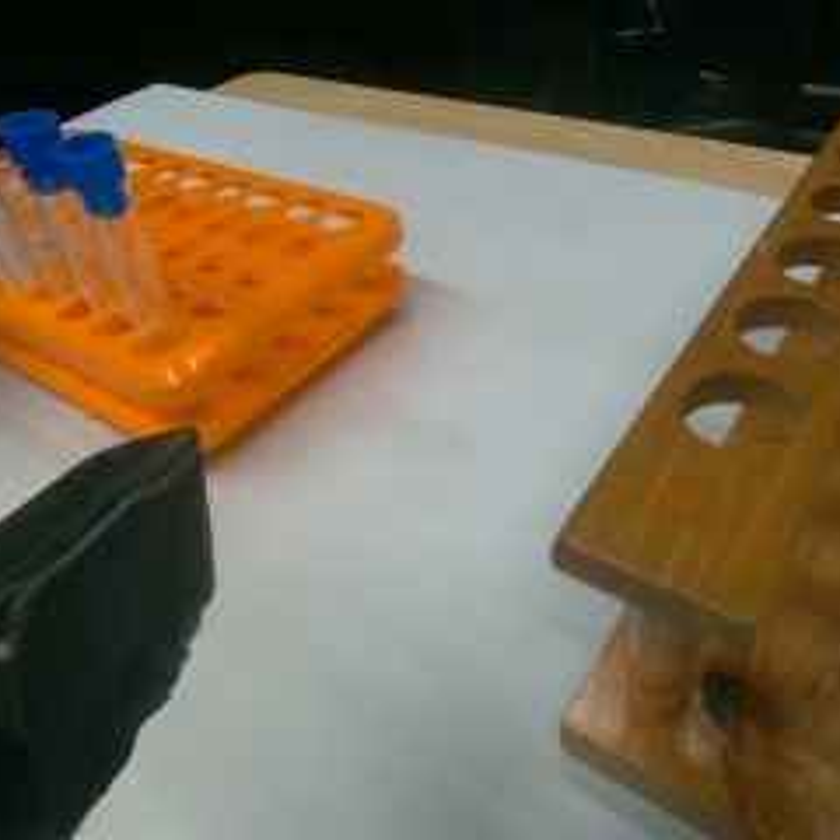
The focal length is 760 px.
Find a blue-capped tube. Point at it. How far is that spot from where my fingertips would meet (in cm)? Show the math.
Where the fingertips would meet: at (549, 463), depth ≈ 11.2 cm
Blue-capped tube: at (89, 162), depth ≈ 20.1 cm
Forward = object depth - fingertip depth = 20.1 - 11.2 = 8.9 cm
Right of the fingertips ≈ -11.5 cm
Down from the fingertips ≈ -7.5 cm
Total distance = sqrt(forward^2 + right^2 + down^2) = sqrt(8.9^2 + (-11.5)^2 + (-7.5)^2) = 16.4 cm
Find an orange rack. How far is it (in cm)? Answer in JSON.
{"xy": [281, 274], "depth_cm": 27.5}
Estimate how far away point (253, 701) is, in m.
0.204
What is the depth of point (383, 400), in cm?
29.1
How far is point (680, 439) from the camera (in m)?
0.142
